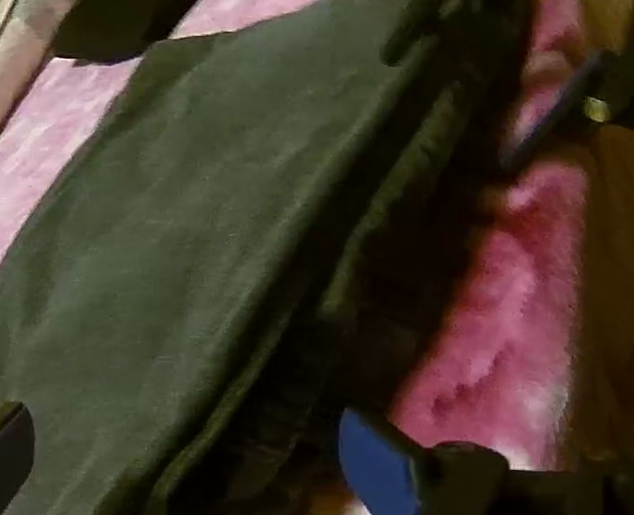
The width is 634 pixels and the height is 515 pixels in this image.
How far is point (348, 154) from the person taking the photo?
0.641ft

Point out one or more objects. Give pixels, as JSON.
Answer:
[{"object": "pink fleece blanket", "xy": [480, 325]}, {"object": "dark grey garment", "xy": [201, 184]}]

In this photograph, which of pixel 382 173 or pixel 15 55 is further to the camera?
pixel 15 55

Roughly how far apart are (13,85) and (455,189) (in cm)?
69.8

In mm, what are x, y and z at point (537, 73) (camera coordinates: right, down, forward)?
(86, -70, 239)

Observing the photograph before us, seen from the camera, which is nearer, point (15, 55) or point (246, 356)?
point (246, 356)

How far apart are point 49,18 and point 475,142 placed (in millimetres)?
742

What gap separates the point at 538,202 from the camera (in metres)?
0.211

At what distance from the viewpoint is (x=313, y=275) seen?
7.22 inches

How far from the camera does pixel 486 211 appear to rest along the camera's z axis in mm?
219

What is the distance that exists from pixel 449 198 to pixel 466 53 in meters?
0.054

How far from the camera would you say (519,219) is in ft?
0.694

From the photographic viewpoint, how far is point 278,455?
0.172 m

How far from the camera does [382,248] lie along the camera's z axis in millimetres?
192

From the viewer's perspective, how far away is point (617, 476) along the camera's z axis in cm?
9.1

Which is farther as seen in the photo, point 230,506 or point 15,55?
point 15,55

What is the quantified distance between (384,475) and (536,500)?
29mm

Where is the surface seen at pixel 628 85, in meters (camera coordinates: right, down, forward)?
(0.106, -0.057, 0.201)
